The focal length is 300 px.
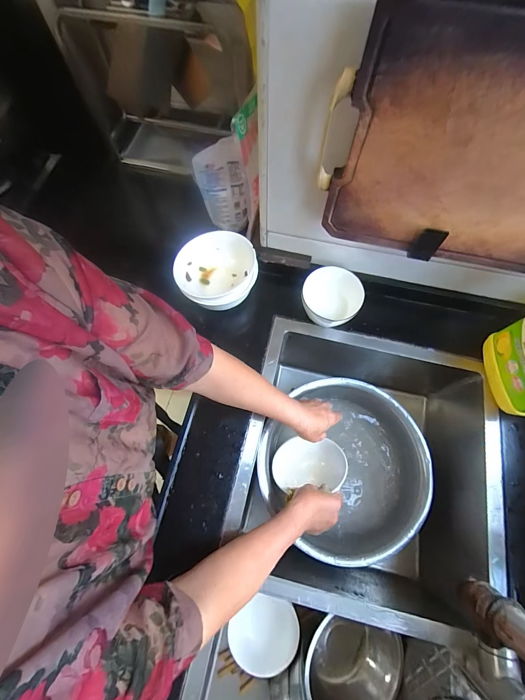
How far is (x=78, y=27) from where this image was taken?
634mm

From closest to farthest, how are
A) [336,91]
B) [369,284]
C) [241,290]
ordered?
[336,91] < [241,290] < [369,284]

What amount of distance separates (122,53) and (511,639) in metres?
1.064

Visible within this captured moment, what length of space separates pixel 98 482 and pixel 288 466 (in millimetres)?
450

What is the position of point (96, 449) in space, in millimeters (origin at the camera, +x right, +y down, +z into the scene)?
(-159, 94, 285)

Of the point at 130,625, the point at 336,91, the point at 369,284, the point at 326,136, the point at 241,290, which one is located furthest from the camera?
the point at 369,284

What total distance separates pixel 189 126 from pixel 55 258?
0.703m

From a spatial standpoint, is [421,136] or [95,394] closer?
[95,394]

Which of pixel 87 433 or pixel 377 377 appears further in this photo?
pixel 377 377

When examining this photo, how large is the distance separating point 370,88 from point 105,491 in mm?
463

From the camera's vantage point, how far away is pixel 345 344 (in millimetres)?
580

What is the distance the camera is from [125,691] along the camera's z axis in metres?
0.237

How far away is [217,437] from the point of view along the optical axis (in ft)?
1.686

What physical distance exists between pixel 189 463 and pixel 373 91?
1.761 ft

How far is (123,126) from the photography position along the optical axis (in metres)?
0.749

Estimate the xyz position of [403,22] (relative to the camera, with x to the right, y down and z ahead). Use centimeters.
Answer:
(11.0, -25.5, 23.3)

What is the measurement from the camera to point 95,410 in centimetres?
27.1

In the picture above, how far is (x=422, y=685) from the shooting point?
0.376 meters

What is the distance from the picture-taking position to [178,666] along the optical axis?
294 millimetres

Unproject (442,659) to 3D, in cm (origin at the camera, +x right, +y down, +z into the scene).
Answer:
(23.6, 40.5, 39.1)

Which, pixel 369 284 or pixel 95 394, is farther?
pixel 369 284

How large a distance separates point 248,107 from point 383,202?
231mm

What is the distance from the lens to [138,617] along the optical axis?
274 mm
